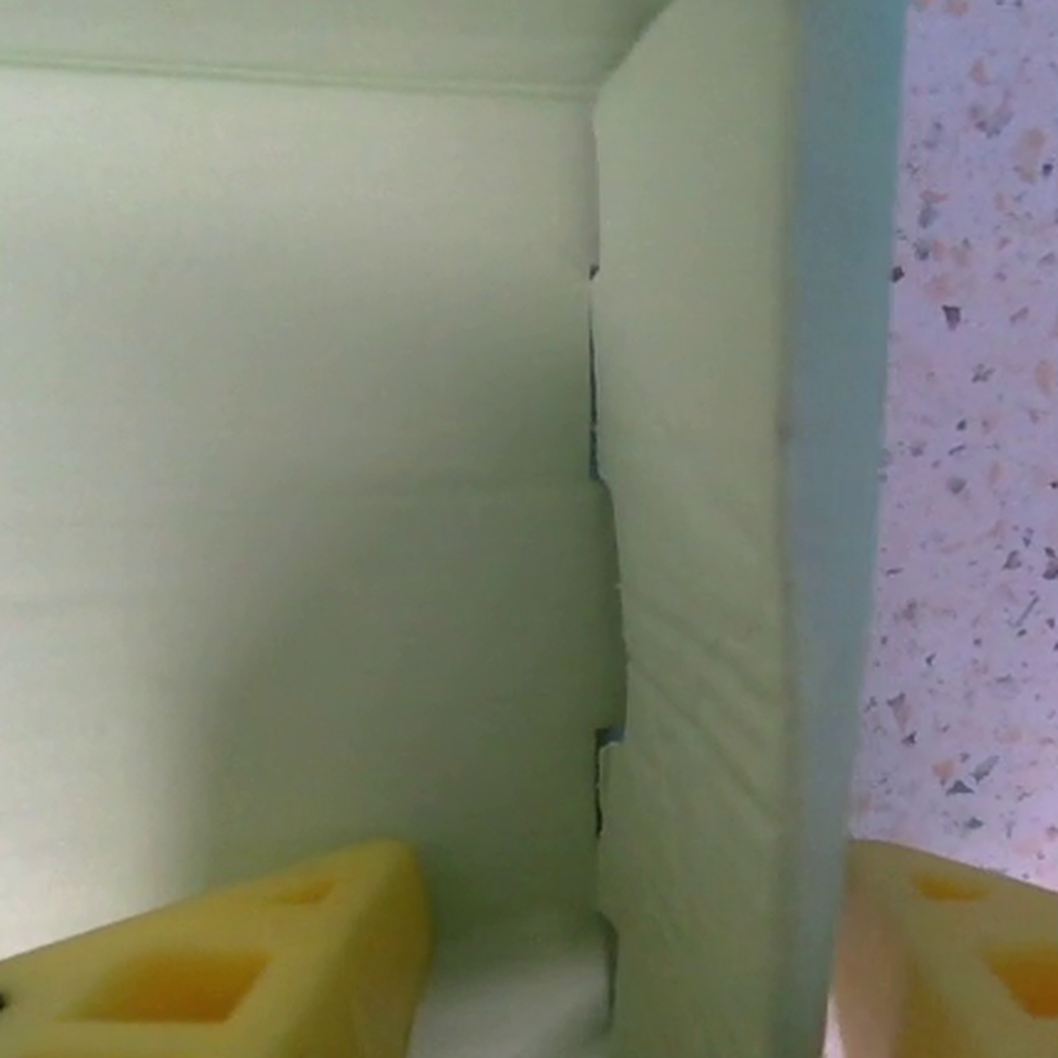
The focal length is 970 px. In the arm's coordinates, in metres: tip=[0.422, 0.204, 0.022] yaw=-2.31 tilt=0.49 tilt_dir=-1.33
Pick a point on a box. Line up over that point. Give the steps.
Box: at (348, 330)
Spot straight below the gripper: (617, 888)
Gap right in the picture ~ -0.024 m
Gap up in the picture ~ 0.053 m
Picture right, in the arm's axes = (cos(yaw), sin(yaw)) = (cos(-2.31), sin(-2.31)) = (-0.674, -0.739)
Picture up, in the arm's axes = (-sin(yaw), cos(yaw)) = (0.739, -0.674)
Move = gap right * picture right + gap up * picture up = -0.024 * (-0.674, -0.739) + 0.053 * (0.739, -0.674) = (0.055, -0.018) m
Goal = tip + move = (0.422, 0.204) + (0.055, -0.018) = (0.477, 0.186) m
Length of the move = sqrt(0.055**2 + (-0.018)**2) = 0.058 m
Already lined up (within 0.02 m)? 0.058 >= 0.02, so no
